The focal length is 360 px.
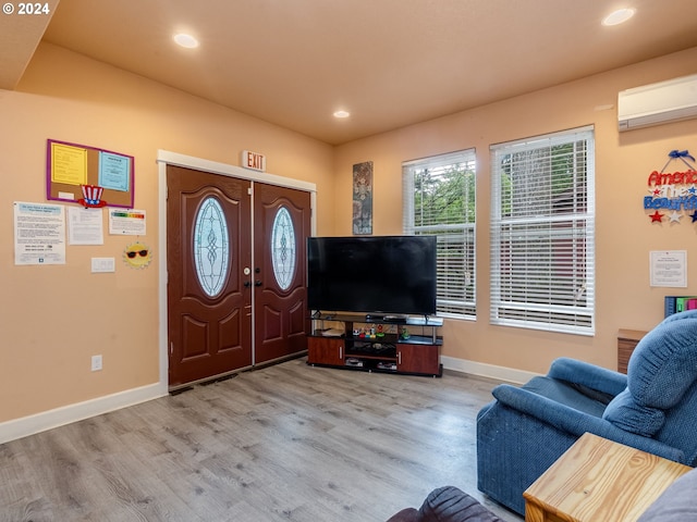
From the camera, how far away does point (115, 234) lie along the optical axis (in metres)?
2.96

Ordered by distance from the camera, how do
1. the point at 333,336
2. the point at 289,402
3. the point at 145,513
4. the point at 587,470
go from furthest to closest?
the point at 333,336
the point at 289,402
the point at 145,513
the point at 587,470

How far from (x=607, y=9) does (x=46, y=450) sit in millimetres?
4564

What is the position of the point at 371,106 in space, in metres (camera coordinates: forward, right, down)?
(3.71, 0.24, -1.60)

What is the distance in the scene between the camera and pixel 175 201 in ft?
10.9

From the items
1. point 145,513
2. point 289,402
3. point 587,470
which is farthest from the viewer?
point 289,402

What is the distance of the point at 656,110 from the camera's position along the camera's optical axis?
8.91 ft

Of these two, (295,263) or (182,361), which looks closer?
(182,361)

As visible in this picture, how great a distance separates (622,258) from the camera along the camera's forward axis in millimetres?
2992

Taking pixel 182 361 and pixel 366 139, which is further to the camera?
pixel 366 139

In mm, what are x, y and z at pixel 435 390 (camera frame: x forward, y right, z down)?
(3336, 805, 1210)

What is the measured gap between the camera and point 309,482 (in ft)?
6.61

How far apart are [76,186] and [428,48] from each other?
9.40ft

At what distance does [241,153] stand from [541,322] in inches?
138

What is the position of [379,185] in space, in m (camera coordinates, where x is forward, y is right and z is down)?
(4.55, 0.39, -0.96)

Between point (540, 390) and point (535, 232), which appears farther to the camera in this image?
point (535, 232)

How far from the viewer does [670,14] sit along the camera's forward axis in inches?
91.2

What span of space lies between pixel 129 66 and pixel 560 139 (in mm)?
3831

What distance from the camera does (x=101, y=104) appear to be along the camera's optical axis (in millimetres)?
2875

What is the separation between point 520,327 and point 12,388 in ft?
13.7

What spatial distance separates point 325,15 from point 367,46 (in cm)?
44

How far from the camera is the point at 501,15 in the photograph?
2324mm

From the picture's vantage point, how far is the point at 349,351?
407 centimetres
